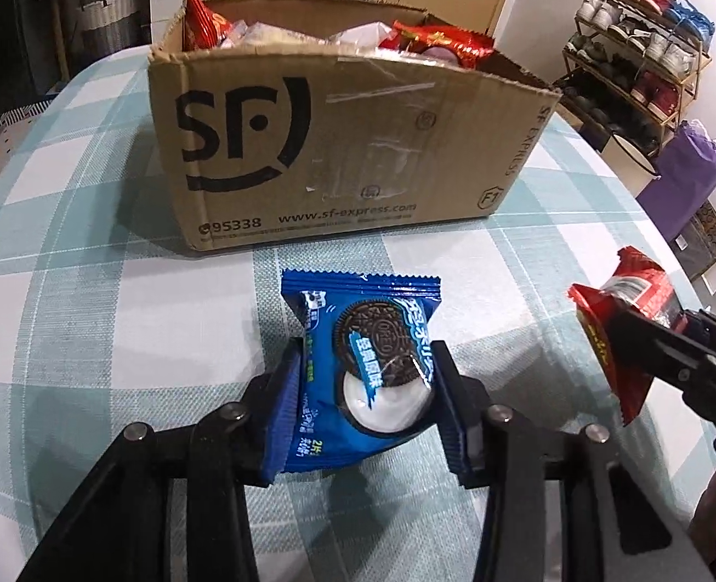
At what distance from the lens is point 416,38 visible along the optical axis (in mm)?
153

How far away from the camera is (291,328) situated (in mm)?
158

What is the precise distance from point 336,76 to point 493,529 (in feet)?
0.452

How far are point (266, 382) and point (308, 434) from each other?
2.2cm

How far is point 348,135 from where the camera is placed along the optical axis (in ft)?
0.418

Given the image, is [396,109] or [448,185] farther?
[448,185]

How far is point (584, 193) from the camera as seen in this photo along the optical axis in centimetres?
28.3

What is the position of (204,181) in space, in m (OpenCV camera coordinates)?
(-0.064, -0.044, 0.124)

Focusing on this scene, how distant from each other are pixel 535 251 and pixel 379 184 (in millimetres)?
135

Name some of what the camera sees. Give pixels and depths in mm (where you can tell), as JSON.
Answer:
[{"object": "blue cookie packet", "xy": [365, 372], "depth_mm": 104}, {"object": "open cardboard box", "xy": [332, 147], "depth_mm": 131}, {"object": "table", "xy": [74, 334]}]

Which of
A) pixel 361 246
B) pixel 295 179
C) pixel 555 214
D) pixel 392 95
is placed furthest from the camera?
pixel 555 214

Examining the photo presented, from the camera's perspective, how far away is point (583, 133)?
128.5cm

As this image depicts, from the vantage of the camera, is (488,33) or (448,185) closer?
(448,185)

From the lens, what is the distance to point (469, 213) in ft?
0.680

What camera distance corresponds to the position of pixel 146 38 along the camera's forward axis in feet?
3.451

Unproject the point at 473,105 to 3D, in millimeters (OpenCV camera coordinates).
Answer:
(52, -83, 129)

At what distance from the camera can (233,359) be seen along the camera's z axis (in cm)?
14.5

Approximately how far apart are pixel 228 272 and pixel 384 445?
4.61 inches
